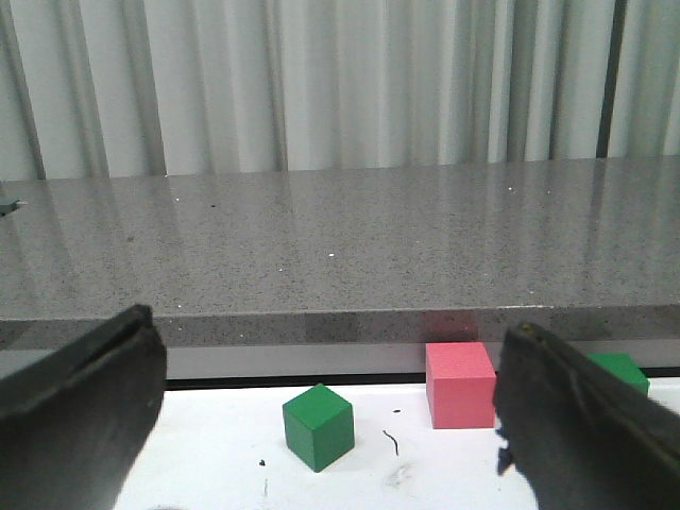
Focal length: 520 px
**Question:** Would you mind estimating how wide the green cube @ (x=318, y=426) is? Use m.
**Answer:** around 0.075 meters

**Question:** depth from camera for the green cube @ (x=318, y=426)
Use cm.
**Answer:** around 46.3 centimeters

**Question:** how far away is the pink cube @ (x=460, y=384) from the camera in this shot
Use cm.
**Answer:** around 50.0 centimeters

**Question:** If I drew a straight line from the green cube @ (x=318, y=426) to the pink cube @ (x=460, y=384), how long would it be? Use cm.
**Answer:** around 14.2 centimeters

